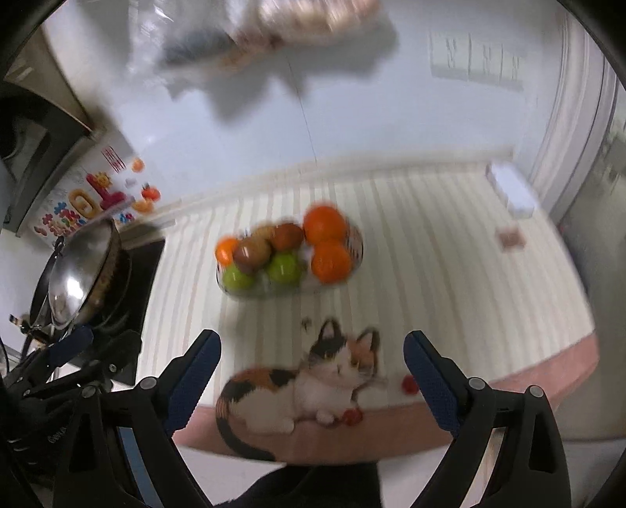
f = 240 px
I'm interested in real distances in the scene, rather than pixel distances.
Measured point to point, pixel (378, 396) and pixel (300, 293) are 8 inches apart.
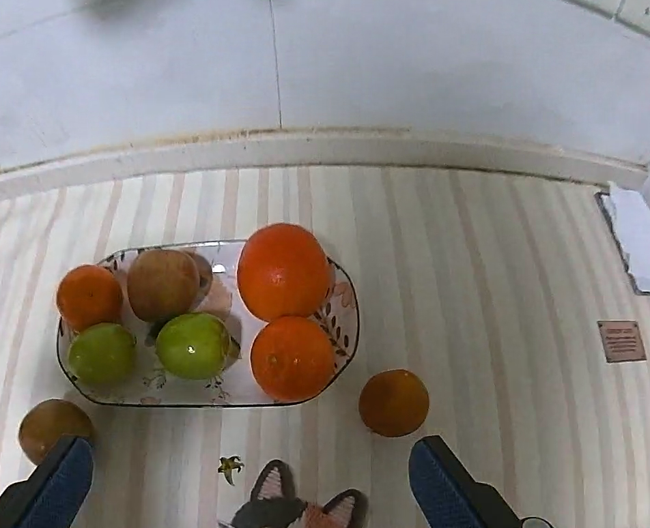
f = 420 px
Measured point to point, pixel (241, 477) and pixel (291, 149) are 13 inches apart.
